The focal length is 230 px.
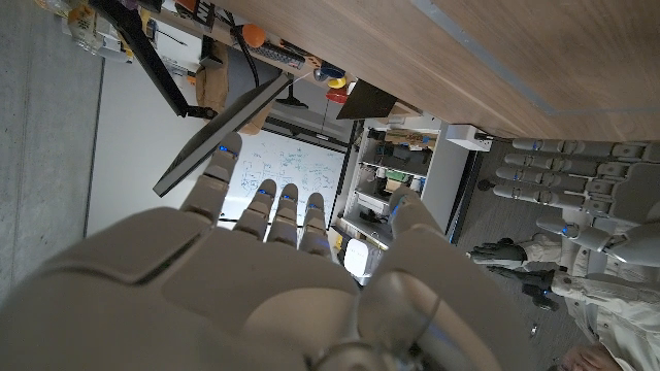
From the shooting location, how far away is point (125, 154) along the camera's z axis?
1.77 metres

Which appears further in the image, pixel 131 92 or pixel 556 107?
pixel 131 92

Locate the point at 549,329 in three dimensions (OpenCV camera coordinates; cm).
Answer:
(140.2, 80.1, 143.3)

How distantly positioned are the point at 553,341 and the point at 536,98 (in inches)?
68.46

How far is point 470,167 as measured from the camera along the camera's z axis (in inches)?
75.69

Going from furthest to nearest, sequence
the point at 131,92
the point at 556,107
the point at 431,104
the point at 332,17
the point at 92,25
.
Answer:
1. the point at 131,92
2. the point at 92,25
3. the point at 431,104
4. the point at 556,107
5. the point at 332,17

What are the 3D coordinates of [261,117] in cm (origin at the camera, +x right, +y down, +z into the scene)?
(-47.9, -50.5, 170.9)

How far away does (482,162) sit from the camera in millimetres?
1884

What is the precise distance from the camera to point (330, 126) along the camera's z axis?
223.5 centimetres

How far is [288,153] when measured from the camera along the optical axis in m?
2.05

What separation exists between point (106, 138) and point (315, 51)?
79.79 inches

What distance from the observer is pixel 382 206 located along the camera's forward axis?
226.0cm

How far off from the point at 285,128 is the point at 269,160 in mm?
293

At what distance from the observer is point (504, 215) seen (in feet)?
5.52

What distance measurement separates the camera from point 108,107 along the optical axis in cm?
167.0

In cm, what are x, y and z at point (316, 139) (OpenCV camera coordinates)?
(-8.8, -44.8, 215.3)

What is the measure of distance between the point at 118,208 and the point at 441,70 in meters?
2.33

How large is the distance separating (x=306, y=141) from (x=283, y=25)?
67.56 inches

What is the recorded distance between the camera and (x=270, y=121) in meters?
1.93

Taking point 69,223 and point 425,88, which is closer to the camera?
point 425,88

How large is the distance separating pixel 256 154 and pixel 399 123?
123.3 cm

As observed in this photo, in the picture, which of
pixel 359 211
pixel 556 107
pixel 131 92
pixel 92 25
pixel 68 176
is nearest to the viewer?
pixel 556 107

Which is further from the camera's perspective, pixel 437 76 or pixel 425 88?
pixel 425 88
